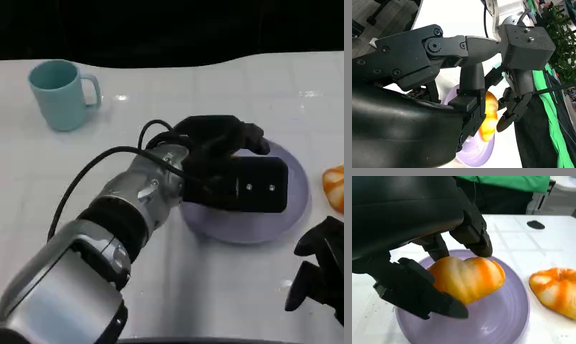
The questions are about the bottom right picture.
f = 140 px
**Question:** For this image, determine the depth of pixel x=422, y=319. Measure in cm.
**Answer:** 18.9

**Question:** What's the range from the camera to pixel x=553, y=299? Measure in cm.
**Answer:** 20.4

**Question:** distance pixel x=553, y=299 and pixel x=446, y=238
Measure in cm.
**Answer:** 26.3

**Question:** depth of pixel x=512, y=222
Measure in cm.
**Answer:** 44.3

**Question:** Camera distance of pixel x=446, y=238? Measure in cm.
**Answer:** 35.5

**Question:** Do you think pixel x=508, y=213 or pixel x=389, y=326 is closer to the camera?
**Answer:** pixel x=389, y=326

